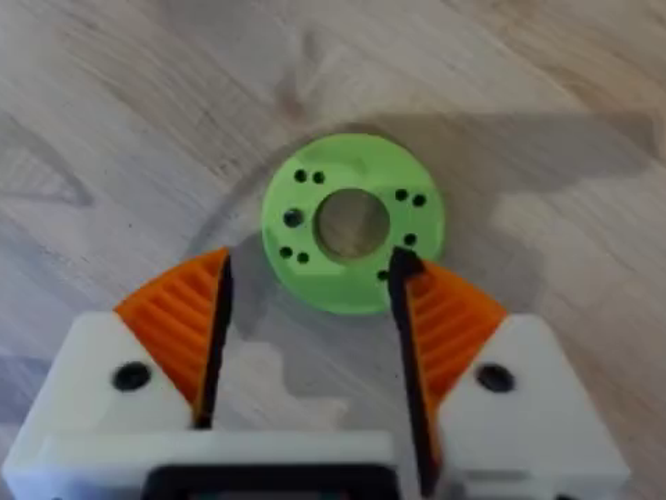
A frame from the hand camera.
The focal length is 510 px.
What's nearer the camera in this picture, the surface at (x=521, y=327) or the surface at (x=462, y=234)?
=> surface at (x=521, y=327)
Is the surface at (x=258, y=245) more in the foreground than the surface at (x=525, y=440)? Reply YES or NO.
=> NO
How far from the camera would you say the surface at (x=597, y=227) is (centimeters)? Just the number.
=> 26
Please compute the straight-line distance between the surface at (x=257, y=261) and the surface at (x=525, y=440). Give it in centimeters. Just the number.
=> 17
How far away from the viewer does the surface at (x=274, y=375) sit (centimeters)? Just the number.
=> 28
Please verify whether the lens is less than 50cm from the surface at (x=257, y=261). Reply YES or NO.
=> YES
